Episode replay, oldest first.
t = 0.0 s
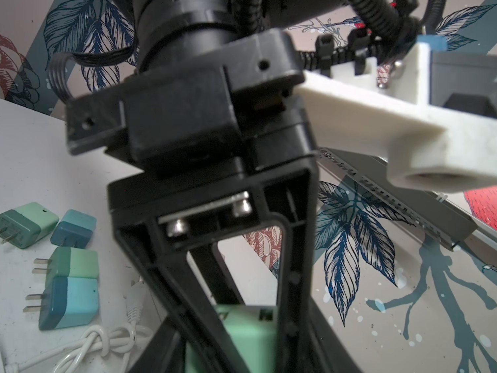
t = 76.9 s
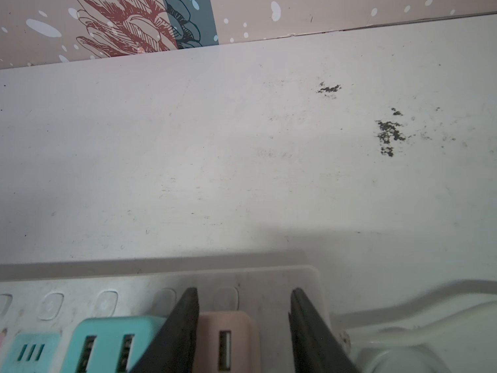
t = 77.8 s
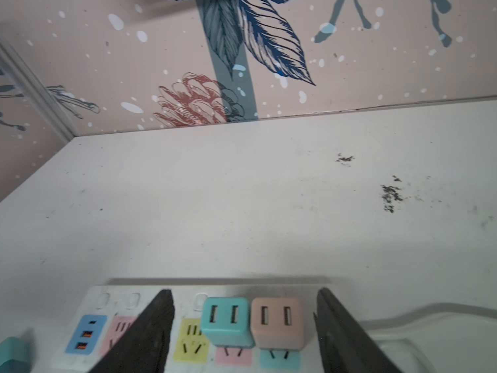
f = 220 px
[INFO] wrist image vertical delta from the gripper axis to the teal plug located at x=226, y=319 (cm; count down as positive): +9.4
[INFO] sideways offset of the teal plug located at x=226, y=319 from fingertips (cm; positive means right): -1.3
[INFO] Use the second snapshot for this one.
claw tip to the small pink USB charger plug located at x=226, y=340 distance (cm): 1.5
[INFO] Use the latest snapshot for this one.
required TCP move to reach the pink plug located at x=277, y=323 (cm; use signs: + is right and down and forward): [+2.6, +8.7, +4.2]
